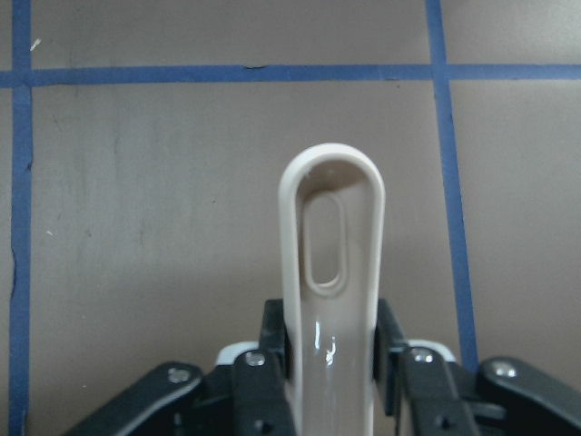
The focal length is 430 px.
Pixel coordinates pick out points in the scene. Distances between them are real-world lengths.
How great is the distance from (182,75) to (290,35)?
0.07 metres

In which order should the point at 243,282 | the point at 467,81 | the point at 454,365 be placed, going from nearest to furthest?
1. the point at 454,365
2. the point at 243,282
3. the point at 467,81

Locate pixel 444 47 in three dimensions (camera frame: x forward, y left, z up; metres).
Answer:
(0.256, -0.089, 0.102)

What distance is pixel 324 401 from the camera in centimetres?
15.8

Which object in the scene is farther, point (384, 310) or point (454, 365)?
point (384, 310)

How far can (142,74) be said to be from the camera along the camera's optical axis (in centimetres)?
23.8

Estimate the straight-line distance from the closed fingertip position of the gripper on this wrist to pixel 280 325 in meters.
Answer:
0.03

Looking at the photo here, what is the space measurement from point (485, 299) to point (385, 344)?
139 millimetres

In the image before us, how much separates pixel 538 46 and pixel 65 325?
0.32 meters

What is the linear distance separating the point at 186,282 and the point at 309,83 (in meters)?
0.13

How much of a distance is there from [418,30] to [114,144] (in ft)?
0.62

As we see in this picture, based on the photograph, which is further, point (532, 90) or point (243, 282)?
point (532, 90)

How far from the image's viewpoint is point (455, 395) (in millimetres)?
89

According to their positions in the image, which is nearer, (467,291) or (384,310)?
(384,310)

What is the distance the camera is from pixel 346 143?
244 millimetres

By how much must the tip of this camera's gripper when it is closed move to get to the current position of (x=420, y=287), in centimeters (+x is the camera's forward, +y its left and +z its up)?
(7.9, -5.7, -0.1)

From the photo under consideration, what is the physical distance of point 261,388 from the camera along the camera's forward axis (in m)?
0.09

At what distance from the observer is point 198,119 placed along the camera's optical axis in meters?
0.24

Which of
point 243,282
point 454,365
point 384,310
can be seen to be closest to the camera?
point 454,365

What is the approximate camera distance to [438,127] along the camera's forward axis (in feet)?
0.82

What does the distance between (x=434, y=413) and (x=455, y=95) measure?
0.22 metres

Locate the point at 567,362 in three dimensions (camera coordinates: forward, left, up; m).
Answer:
(0.240, -0.153, -0.083)

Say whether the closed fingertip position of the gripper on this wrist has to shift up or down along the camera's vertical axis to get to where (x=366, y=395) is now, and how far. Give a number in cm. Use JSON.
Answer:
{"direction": "down", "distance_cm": 2.6}

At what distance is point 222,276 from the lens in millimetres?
229

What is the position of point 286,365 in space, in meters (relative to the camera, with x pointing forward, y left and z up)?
(0.142, 0.004, -0.050)

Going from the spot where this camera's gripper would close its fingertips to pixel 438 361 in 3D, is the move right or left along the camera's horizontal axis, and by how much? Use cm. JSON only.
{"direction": "right", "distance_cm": 2.4}

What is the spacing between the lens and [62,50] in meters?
0.24
